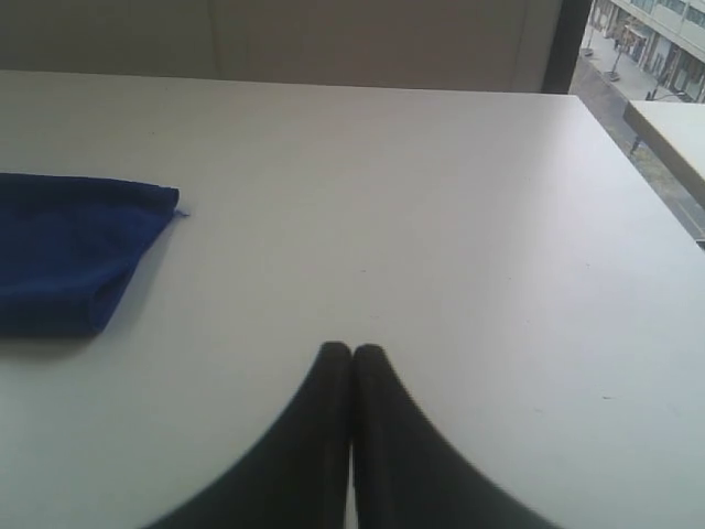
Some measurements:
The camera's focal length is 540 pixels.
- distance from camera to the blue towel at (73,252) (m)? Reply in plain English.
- I'd say 0.408 m.
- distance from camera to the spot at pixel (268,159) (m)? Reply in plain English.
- I'd say 0.546 m.
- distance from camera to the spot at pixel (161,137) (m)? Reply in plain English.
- I'd say 0.579 m.
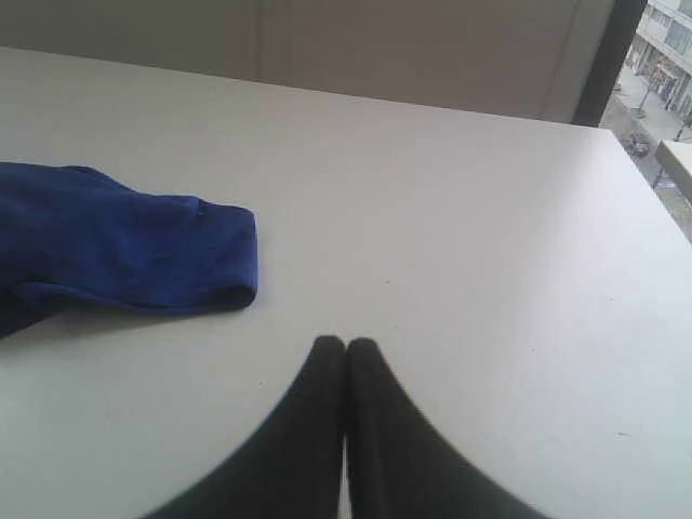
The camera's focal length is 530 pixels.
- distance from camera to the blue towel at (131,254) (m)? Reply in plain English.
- I'd say 0.389 m.
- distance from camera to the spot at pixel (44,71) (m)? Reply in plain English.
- I'd say 0.694 m.
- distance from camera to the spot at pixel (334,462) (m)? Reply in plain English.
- I'd say 0.074 m.
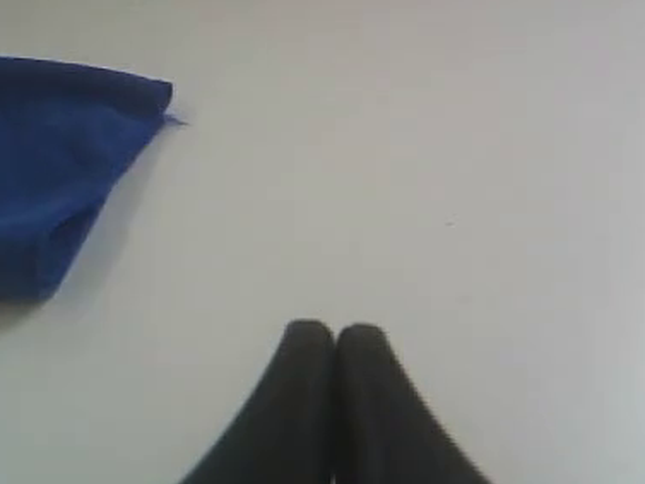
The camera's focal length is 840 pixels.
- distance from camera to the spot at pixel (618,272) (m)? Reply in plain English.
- I'd say 0.368 m.
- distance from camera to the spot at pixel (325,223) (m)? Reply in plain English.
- I'd say 0.397 m.
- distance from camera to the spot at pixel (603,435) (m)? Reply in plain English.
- I'd say 0.305 m.
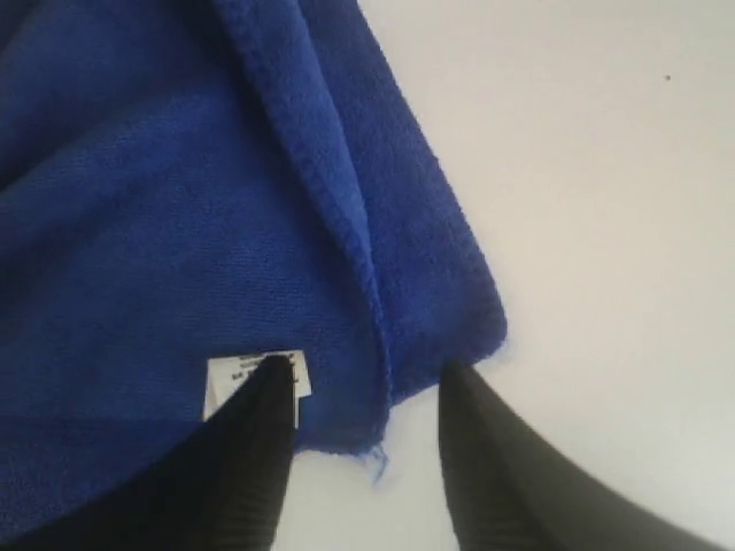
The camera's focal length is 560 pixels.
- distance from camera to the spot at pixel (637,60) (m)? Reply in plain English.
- I'd say 0.188 m.
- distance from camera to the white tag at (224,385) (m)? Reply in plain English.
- I'd say 0.155 m.
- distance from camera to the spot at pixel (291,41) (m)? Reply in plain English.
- I'd say 0.176 m.
